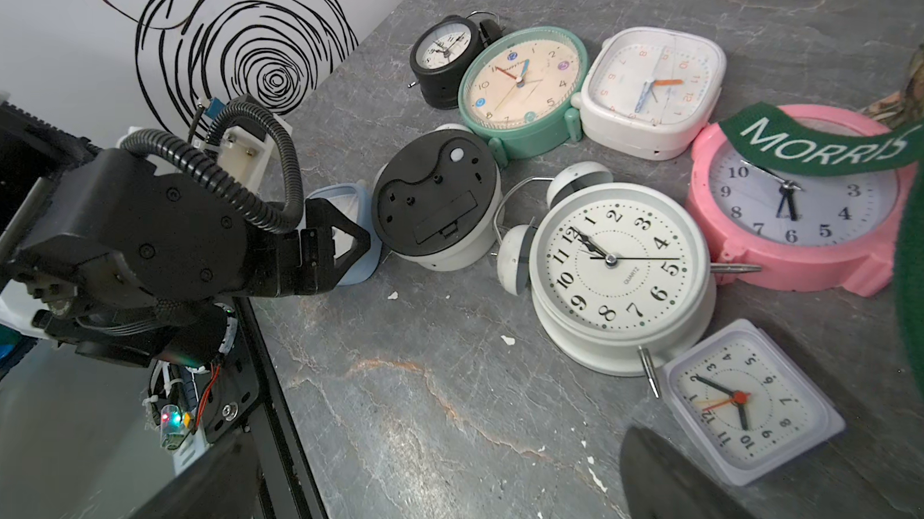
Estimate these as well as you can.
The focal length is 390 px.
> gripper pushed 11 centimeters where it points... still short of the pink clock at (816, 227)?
Yes
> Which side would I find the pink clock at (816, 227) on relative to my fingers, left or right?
right
